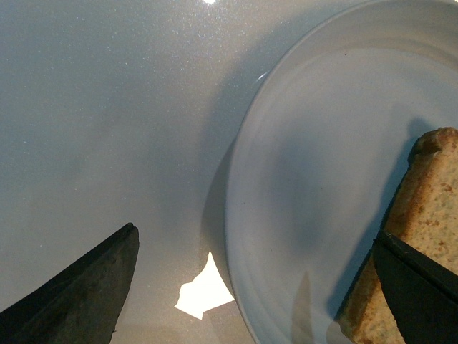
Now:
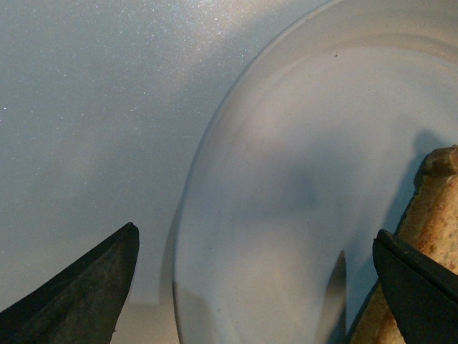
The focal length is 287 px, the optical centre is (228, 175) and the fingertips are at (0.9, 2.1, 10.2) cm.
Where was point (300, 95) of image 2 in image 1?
[315, 86]
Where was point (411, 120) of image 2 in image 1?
[406, 109]
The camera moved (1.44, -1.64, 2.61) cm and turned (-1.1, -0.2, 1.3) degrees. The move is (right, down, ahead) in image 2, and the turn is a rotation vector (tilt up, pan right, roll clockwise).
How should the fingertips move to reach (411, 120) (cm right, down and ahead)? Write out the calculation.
In image 1: (406, 109)
Lens distortion: small
Corrected for the turn = (406, 109) rotated by (1.1, 0.2, -1.3) degrees = (407, 99)
Shift in y = 99 - 120 = -21 px
Pixels from centre = 99 - 175 = -76 px
Depth = (focal length * move down - pixels from centre * move ahead) / shift = (287 * (-1.64) - (-76) * 2.61) / (-21) = (-470.68 - (-198.36)) / (-21) = -272.32 / (-21) = 13.0 cm
Right of the camera = (x - centre x) * depth / focal length = (411 - 228) * 13.0 / 287 = 8.3 cm
Down from the camera = (y - centre y) * depth / focal length = (120 - 175) * 13.0 / 287 = -2.5 cm
From the fingertips = (right, down, depth) - fingertips = (8.3, -2.5, 13.0) - (0.9, 2.1, 10.2) = (7.4, -4.6, 2.8) cm
Between the fingers? no
